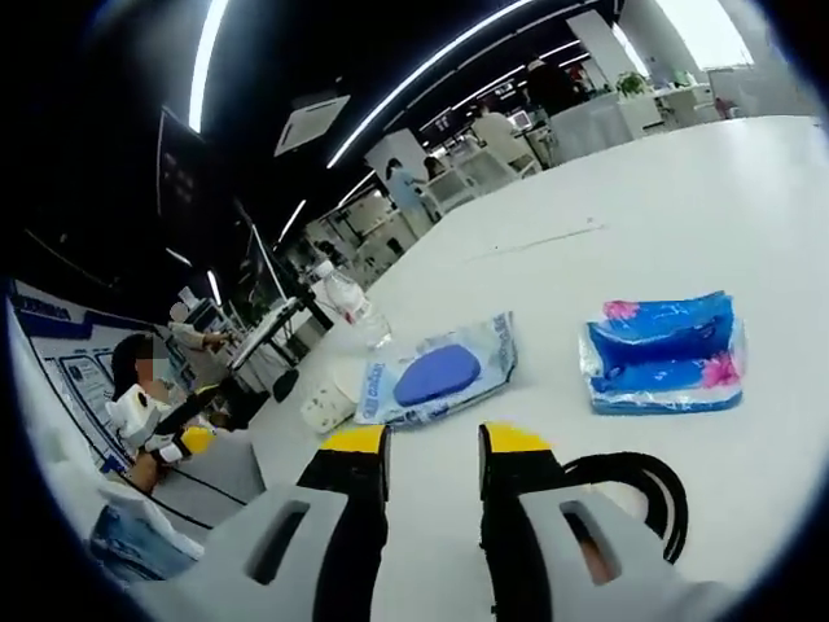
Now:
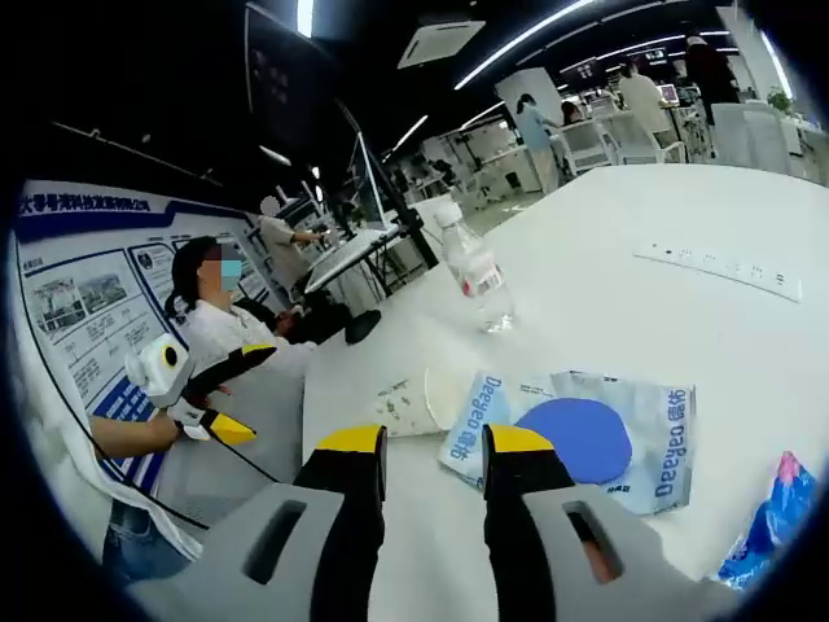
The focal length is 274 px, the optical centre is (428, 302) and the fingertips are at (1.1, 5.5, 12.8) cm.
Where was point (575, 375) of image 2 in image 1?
[430, 340]
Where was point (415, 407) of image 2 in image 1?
[330, 391]
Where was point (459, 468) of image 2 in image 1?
[371, 421]
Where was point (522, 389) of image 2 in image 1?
[400, 362]
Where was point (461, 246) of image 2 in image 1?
[338, 288]
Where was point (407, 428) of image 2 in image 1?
[330, 409]
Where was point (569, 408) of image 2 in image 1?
[430, 359]
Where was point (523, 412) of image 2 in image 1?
[401, 374]
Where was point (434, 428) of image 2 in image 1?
[349, 403]
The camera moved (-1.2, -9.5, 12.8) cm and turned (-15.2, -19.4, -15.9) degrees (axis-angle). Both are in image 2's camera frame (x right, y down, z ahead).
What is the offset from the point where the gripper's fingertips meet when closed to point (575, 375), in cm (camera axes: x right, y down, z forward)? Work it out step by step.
In image 1: (430, 340)
Lens distortion: too large to triangulate
Depth ≈ 21.8 cm
Right of the camera ≈ 13.5 cm
Down from the camera ≈ 6.6 cm
Offset = (right, down, depth) - fingertips = (13.5, 6.6, 21.8) - (1.1, 5.5, 12.8) = (12.4, 1.1, 9.0) cm
Is that point where the fingertips would close? no
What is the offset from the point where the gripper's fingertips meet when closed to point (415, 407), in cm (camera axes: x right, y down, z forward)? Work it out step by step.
In image 1: (330, 391)
Lens distortion: small
With the camera's turn undone = (330, 391) rotated by (15.2, 19.4, 15.9) degrees = (419, 298)
Disparity in y = 298 - 407 = -109 px
Pixels from centre = 298 - 302 = -4 px
Depth = (focal length · move down - pixels from centre · move ahead) / disparity = (274 · (-9.5) - (-4) · 12.8) / (-109) = (-2603 - (-51.2)) / (-109) = -2551.8 / (-109) = 23.4 cm
Right of the camera ≈ -1.2 cm
Down from the camera ≈ 9.5 cm
Offset = (right, down, depth) - fingertips = (-1.2, 9.5, 23.4) - (1.1, 5.5, 12.8) = (-2.3, 4.0, 10.6) cm
Is that point where the fingertips would close? no
